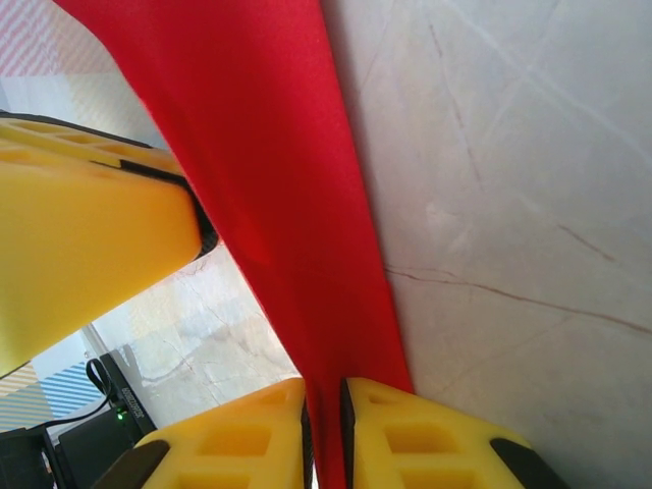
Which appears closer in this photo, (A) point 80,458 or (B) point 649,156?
(B) point 649,156

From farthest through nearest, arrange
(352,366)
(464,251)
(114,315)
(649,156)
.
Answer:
(114,315) → (352,366) → (464,251) → (649,156)

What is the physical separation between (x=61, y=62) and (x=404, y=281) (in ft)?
0.762

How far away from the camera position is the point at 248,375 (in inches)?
5.67

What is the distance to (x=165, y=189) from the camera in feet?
0.248

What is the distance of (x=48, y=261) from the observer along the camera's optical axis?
0.065m

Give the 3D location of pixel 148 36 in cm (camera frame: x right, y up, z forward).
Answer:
(-3.1, 3.8, 7.2)

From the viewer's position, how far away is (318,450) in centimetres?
9.3

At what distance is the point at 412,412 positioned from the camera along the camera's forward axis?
0.231ft

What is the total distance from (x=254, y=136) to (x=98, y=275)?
0.123 feet

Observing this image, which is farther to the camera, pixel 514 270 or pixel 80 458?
pixel 80 458

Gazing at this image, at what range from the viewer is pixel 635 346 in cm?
4.7

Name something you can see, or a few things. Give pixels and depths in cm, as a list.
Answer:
- paper (275, 173): 7.5 cm

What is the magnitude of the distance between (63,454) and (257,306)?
344 mm

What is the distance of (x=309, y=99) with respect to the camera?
6.8 cm

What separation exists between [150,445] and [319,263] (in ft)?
0.137

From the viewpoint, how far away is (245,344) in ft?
0.450

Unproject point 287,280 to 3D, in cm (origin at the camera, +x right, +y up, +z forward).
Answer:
(-0.7, -0.7, 8.3)
